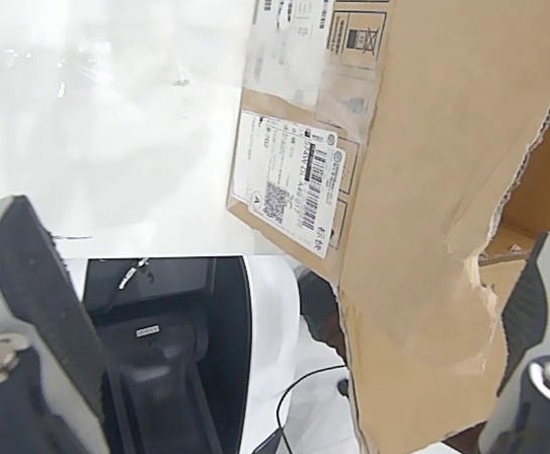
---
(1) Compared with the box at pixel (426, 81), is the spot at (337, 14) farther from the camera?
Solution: yes
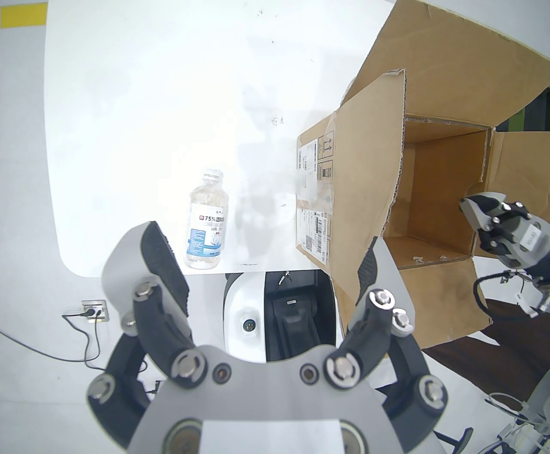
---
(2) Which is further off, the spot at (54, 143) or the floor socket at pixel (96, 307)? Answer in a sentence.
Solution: When the spot at (54, 143) and the floor socket at pixel (96, 307) are compared by camera distance, the farther is the floor socket at pixel (96, 307).
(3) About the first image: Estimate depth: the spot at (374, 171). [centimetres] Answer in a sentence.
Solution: Looking through the camera, the spot at (374, 171) is about 28 centimetres away.
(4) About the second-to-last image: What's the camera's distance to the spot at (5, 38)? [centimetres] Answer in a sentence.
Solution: The spot at (5, 38) lies at roughly 30 centimetres from the camera.
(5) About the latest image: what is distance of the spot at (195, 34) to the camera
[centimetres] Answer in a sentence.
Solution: The camera is separated from the spot at (195, 34) by 34 centimetres.
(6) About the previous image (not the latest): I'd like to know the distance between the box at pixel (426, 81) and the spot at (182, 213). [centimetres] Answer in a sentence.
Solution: Measured point to point, the box at pixel (426, 81) and the spot at (182, 213) are 25 centimetres apart.
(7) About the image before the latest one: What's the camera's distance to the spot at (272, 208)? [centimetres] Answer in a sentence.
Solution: The distance between the lens and the spot at (272, 208) is 39 centimetres.
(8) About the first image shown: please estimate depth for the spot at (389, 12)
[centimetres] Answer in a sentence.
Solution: The spot at (389, 12) appears at a camera distance of 26 centimetres.
